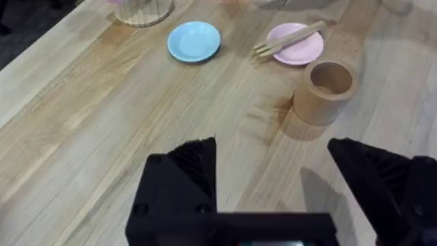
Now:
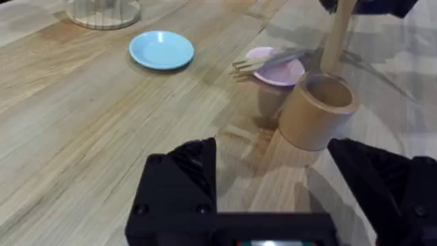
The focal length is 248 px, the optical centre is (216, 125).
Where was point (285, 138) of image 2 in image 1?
[297, 115]
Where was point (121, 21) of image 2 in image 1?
[159, 16]
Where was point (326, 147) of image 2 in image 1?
[333, 121]
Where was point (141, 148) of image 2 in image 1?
[184, 132]
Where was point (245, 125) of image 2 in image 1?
[264, 106]
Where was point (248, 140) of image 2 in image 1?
[265, 119]
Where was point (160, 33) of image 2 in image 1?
[190, 25]
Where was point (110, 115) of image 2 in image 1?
[160, 106]
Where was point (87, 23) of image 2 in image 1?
[132, 23]
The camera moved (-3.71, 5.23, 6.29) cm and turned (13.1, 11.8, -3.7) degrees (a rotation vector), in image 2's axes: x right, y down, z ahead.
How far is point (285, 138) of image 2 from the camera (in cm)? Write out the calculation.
In image 1: (297, 115)
Lens distortion: small
With the camera's turn undone = (297, 115) rotated by (-13.1, -11.8, 3.7) degrees = (243, 175)
Shift in x = 243 - 285 = -42 px
Pixels from centre = 243 - 216 = 27 px
Depth = (focal length * move right - pixels from centre * move ahead) / shift = (248 * (-3.71) - 27 * 6.29) / (-42) = (-920.08 - 169.83) / (-42) = -1089.91 / (-42) = 26.0 cm
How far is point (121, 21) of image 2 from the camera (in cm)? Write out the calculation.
In image 1: (159, 16)
Lens distortion: small
With the camera's turn undone = (159, 16) rotated by (-13.1, -11.8, 3.7) degrees = (114, 69)
Shift in y = 69 - 21 = 48 px
Pixels from centre = 69 - 125 = -56 px
Depth = (focal length * move down - pixels from centre * move ahead) / shift = (248 * 5.23 - (-56) * 6.29) / 48 = (1297.04 - (-352.24)) / 48 = 1649.28 / 48 = 34.4 cm
